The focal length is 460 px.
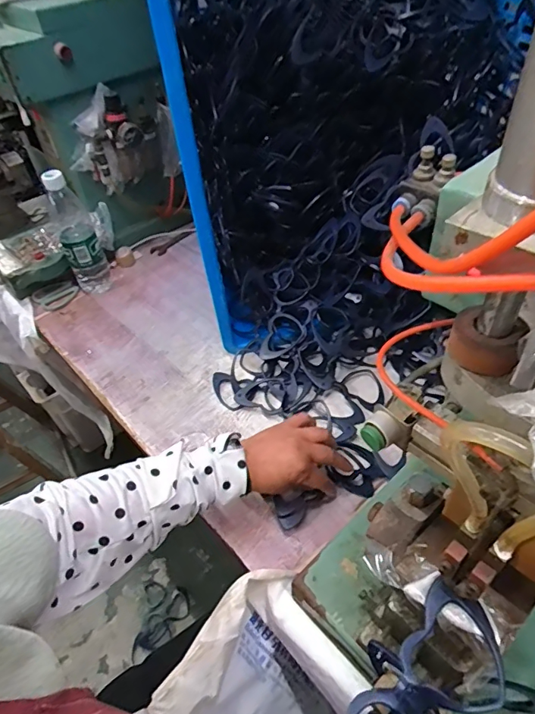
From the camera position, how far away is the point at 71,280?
3.013 feet

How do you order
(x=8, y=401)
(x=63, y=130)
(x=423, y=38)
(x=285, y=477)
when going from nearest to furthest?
(x=285, y=477), (x=423, y=38), (x=63, y=130), (x=8, y=401)

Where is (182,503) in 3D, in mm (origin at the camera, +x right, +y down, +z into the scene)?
(-84, 144, 453)

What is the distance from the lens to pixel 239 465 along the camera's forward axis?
48.1 centimetres

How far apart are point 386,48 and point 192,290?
1.626 ft

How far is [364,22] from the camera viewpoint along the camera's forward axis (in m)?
0.635

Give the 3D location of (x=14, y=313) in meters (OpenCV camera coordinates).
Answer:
(-0.473, -0.082, 0.865)

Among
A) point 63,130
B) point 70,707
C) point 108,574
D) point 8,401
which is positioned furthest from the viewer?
point 8,401

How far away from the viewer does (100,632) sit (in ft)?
3.703

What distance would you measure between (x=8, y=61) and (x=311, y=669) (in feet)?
2.902

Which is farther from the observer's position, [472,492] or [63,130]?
[63,130]

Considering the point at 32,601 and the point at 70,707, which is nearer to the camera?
the point at 70,707

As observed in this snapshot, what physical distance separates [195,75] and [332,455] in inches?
23.20

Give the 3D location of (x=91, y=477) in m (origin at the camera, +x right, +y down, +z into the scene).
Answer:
(-0.168, 0.114, 0.439)

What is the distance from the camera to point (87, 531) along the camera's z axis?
40.8 cm

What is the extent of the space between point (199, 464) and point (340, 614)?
0.635ft

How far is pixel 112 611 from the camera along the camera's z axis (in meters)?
1.172

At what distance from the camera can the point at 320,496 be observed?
533 mm

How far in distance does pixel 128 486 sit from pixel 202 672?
0.178 meters

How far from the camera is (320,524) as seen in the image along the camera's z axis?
21.30 inches

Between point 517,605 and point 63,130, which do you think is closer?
point 517,605

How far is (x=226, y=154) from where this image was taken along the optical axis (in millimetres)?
695

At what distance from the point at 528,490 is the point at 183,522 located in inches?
13.43
